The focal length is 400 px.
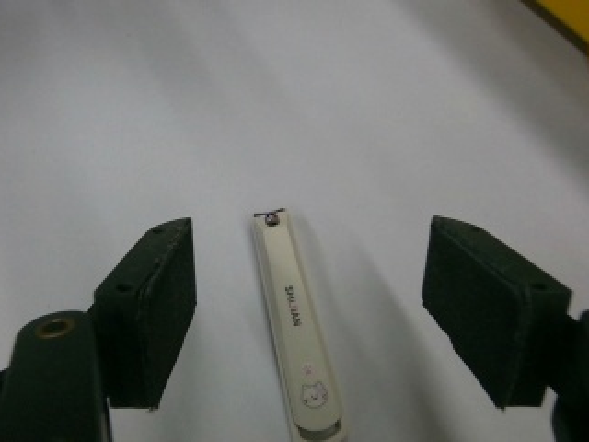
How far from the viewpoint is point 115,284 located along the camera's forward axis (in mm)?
66

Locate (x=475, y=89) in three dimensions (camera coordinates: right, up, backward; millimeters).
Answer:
(76, 55, -170)

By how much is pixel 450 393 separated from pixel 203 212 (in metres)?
0.096

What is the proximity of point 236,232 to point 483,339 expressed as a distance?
8.4 centimetres

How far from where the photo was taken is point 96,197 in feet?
0.466

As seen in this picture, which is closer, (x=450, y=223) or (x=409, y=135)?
(x=450, y=223)

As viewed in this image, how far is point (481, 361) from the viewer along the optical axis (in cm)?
7.8

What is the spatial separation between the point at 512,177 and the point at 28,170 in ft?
0.595

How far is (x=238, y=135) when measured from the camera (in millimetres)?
157

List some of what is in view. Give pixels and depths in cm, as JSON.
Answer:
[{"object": "white table", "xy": [74, 120], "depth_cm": 15.8}, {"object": "nail clipper", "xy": [293, 332], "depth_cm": 11.2}]

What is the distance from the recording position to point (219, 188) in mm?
145

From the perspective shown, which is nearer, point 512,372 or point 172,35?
point 512,372

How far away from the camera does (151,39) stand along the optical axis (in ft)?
0.591

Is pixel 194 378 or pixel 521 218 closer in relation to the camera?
pixel 194 378

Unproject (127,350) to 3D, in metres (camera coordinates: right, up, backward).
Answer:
(-0.027, -0.021, -0.064)

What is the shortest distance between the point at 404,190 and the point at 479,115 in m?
0.050

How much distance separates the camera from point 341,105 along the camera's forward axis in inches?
6.49

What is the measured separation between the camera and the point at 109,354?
64mm
